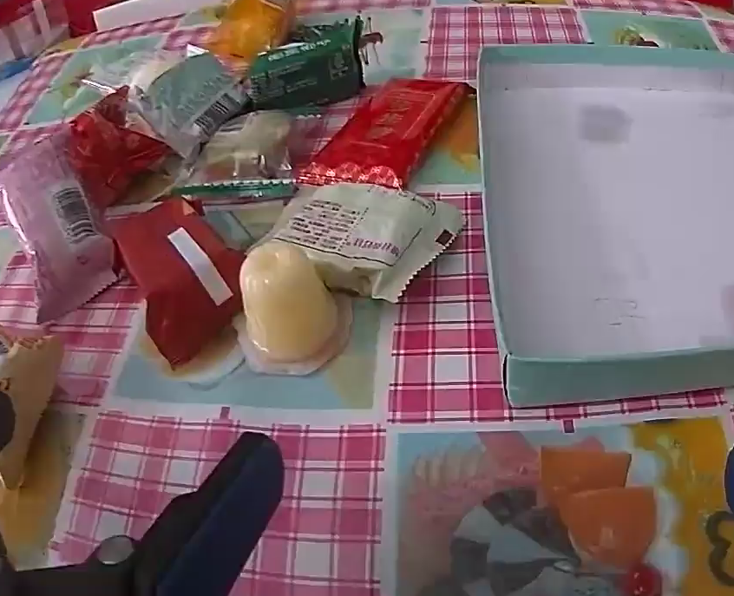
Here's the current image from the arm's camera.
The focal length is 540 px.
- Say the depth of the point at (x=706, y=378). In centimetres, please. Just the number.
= 15.5
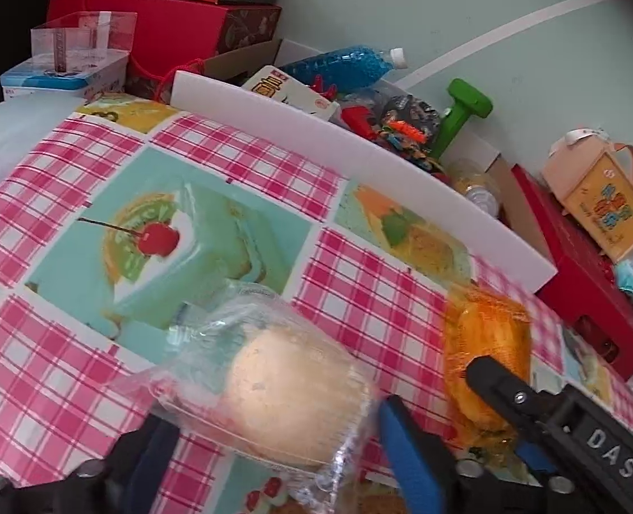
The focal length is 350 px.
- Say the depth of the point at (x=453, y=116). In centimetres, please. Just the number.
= 47.3
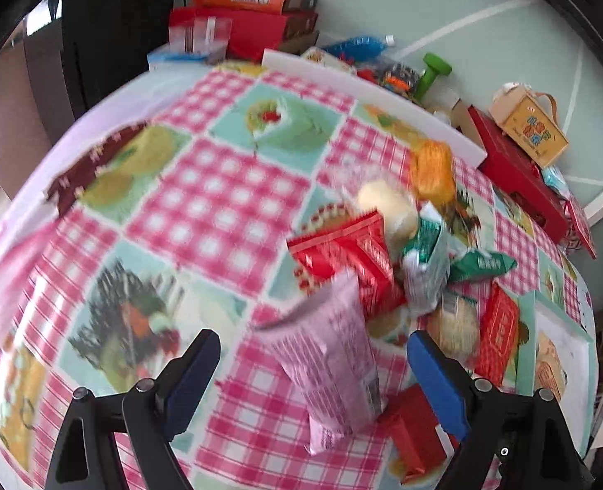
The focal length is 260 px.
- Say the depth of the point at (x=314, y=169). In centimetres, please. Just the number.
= 23.9
